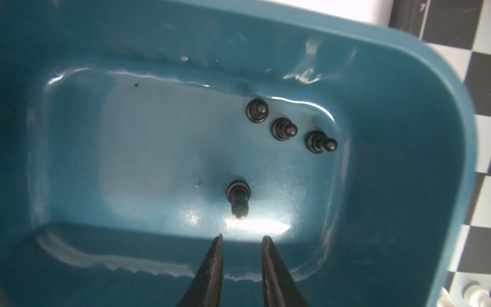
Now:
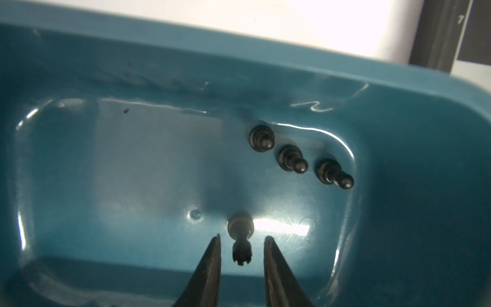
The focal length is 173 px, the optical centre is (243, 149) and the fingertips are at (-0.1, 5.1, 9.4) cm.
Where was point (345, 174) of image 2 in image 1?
[330, 139]
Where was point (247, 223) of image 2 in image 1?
[244, 188]
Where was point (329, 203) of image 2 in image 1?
[318, 172]
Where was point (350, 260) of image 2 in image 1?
[338, 224]
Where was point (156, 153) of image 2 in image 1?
[163, 124]
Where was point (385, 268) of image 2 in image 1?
[366, 224]
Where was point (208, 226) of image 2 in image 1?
[209, 193]
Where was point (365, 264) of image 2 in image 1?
[350, 224]
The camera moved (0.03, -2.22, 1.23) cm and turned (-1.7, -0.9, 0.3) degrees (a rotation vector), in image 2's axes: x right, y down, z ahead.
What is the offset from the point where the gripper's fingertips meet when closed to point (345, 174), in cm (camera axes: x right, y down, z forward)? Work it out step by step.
Same point in image 1: (330, 139)
Lens distortion: small
With the camera's turn undone = (330, 139) rotated by (1.7, 0.9, -0.3) degrees = (334, 133)
Shift in y = 133 - 174 = -41 px
Pixels from centre = 133 - 149 = -16 px
Depth = (focal length * move down - pixels from centre * move ahead) / shift = (173 * (-2.22) - (-16) * 1.23) / (-41) = (-384.06 - (-19.68)) / (-41) = -364.38 / (-41) = 8.9 cm
Right of the camera = (x - centre x) * depth / focal length = (345 - 243) * 8.9 / 173 = 5.2 cm
Down from the camera = (y - centre y) * depth / focal length = (174 - 149) * 8.9 / 173 = 1.3 cm
Offset = (right, down, depth) - fingertips = (5.2, 1.3, 8.9) - (-0.1, 5.1, 9.4) = (5.3, -3.8, -0.5) cm
If I closed now, would that point be between the fingertips? no
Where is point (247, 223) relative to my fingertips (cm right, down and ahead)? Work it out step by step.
Same point in image 1: (244, 188)
Lens distortion: small
With the camera's turn undone = (244, 188) rotated by (1.7, 0.9, -0.3) degrees = (247, 183)
Shift in y = 183 - 223 = -40 px
Pixels from centre = 183 - 149 = 34 px
Depth = (focal length * move down - pixels from centre * move ahead) / shift = (173 * (-2.22) - 34 * 1.23) / (-40) = (-384.06 - 41.82) / (-40) = -425.88 / (-40) = 10.6 cm
Right of the camera ~ 0.3 cm
Down from the camera ~ 4.3 cm
Offset = (right, down, depth) - fingertips = (0.3, 4.3, 10.6) - (-0.1, 5.1, 9.4) = (0.4, -0.8, 1.2) cm
If I closed now, would that point be between the fingertips? maybe
